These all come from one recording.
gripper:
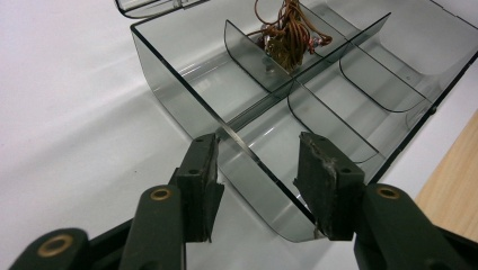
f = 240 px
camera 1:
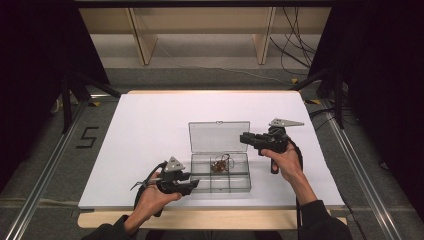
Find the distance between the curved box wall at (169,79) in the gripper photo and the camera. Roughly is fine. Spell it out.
Four inches
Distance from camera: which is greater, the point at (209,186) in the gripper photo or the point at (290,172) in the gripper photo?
The point at (290,172) in the gripper photo
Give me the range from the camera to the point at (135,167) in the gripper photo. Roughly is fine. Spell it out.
Five inches
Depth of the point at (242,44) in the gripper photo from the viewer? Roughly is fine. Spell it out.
Six inches
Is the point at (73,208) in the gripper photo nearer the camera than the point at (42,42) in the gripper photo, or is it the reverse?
The point at (73,208) in the gripper photo
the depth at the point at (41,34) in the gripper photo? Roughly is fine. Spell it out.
Six inches
